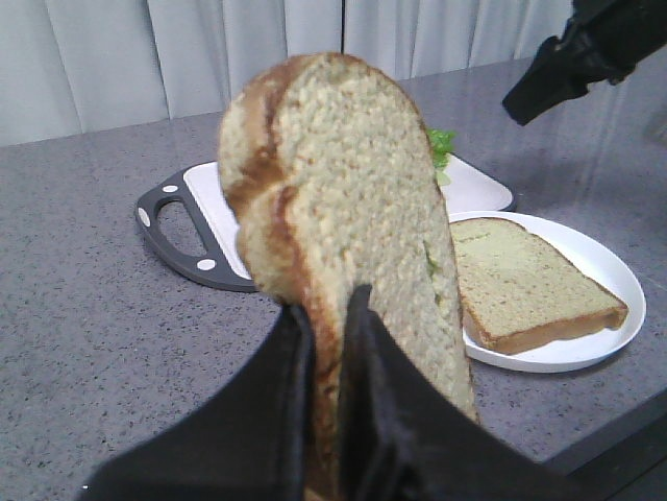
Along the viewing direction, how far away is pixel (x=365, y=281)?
12.7 cm
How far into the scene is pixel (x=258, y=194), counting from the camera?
11.5 cm
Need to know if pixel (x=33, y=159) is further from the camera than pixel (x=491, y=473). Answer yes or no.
yes
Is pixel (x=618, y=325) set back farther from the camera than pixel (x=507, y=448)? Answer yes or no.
yes
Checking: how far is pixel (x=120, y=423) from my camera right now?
31.0 cm
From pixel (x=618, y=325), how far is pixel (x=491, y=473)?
35.3 cm
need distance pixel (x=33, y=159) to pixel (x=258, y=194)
61.4 cm
